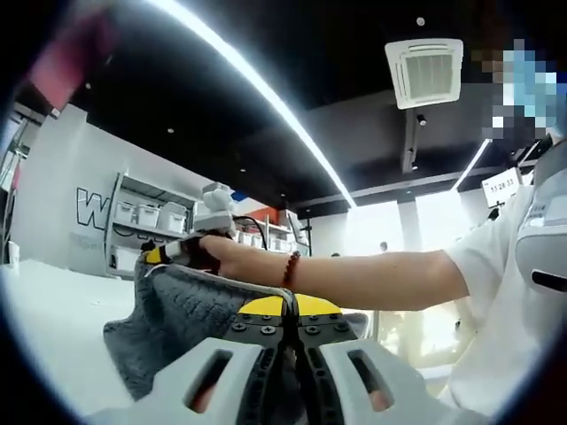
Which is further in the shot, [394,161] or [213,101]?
[394,161]

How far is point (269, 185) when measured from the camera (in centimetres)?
443.8

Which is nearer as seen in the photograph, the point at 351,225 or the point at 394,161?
the point at 394,161

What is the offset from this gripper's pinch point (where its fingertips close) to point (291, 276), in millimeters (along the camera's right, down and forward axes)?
(8, 27, 91)

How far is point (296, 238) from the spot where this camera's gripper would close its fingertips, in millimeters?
1996

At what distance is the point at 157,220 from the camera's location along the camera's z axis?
1.958 meters

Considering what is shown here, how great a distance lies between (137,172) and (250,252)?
3056mm

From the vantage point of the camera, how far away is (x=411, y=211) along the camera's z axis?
476.3 centimetres

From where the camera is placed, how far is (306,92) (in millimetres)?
2187

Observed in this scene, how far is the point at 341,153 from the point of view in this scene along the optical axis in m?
3.576

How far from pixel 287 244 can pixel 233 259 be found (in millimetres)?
4473

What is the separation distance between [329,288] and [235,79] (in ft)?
8.306

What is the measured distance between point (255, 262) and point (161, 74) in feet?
8.685

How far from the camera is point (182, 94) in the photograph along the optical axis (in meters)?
1.852

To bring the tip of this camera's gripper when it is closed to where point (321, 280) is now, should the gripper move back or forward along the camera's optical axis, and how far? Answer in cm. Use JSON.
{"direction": "forward", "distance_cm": 8.1}

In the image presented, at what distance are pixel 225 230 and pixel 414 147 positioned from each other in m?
4.037

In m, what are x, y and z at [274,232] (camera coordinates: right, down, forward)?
(-0.297, 0.493, 4.536)

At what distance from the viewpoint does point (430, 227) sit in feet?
14.250

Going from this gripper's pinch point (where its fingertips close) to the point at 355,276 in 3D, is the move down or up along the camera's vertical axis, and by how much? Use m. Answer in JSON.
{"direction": "down", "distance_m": 0.025}

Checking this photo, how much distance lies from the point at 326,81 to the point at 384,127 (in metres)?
1.429

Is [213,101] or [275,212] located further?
[275,212]

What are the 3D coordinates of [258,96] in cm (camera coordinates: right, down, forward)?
(-38.3, -158.2, 217.9)

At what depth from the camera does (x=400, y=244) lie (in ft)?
15.271

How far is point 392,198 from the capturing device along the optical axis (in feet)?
16.633

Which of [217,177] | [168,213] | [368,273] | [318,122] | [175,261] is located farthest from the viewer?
[217,177]

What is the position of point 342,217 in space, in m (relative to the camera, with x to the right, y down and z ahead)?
(1.770, 0.165, 5.736)

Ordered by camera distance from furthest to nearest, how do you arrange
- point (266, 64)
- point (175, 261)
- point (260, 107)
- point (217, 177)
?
point (217, 177), point (260, 107), point (266, 64), point (175, 261)
